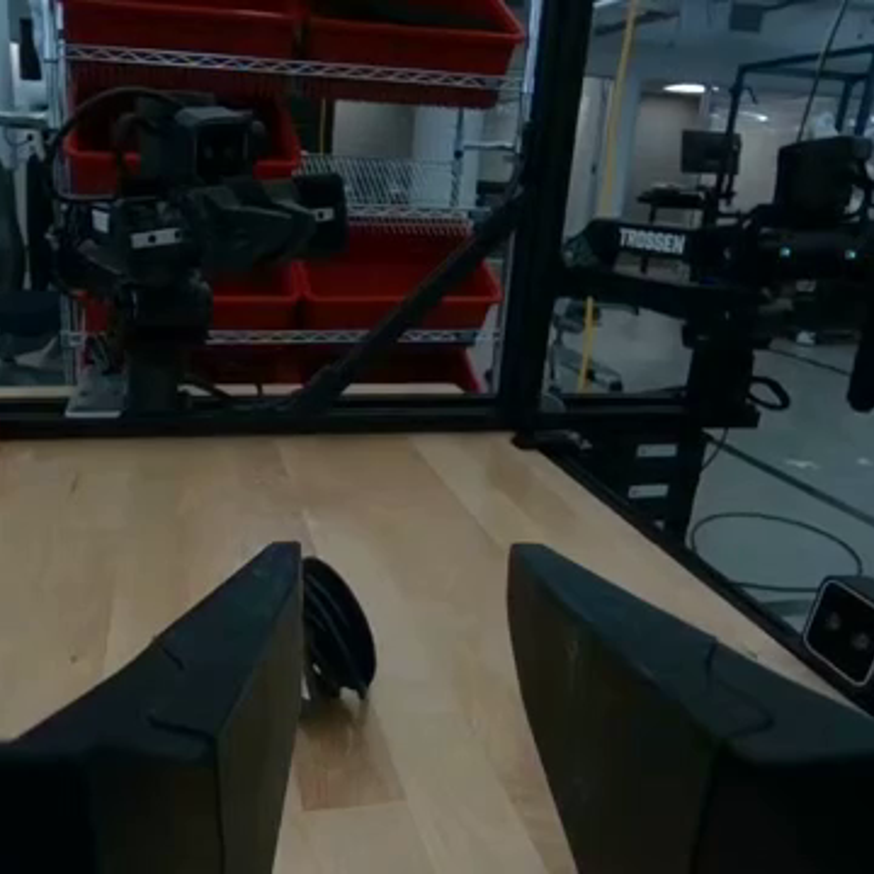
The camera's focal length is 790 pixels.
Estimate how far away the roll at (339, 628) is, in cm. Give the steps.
Real span ≈ 5.5 cm
Edges: (339, 576), (339, 693)
Span in the image = 693 − 576 = 117 px
Depth = focal length × real span ÷ span in the image = 790 × 5.5 ÷ 117 = 37.1 cm
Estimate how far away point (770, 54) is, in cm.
459.2
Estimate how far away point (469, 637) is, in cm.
44.0
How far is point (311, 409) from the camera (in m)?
0.760
